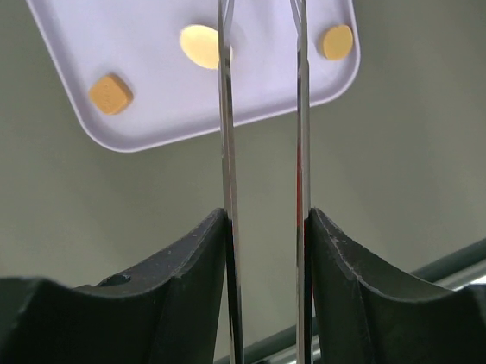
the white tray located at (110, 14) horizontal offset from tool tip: Left: 11.9 cm.
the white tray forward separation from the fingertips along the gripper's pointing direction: 16.7 cm.
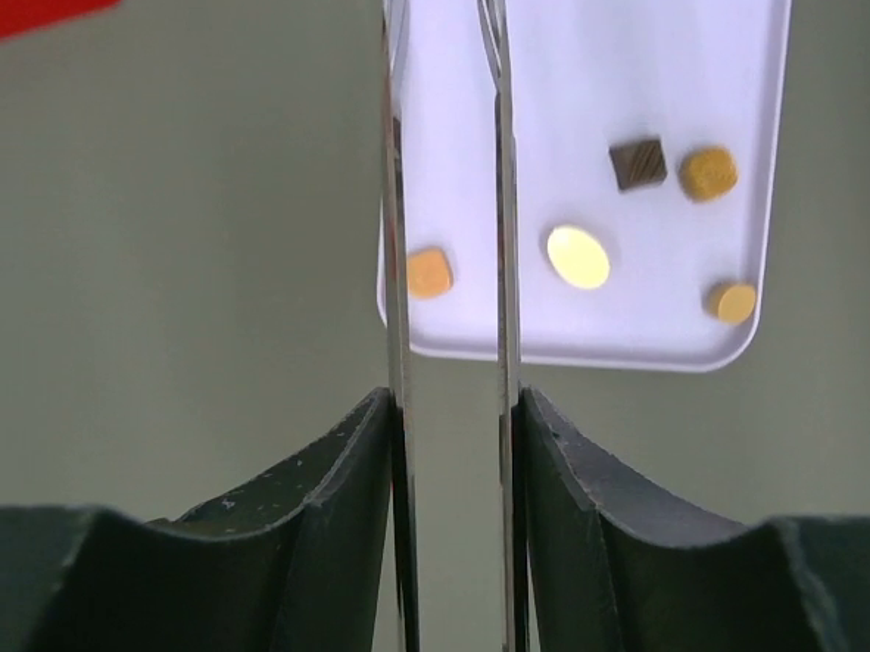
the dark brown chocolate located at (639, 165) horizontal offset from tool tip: Right: 9.9 cm.
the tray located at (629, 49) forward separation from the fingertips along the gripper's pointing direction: 25.0 cm.
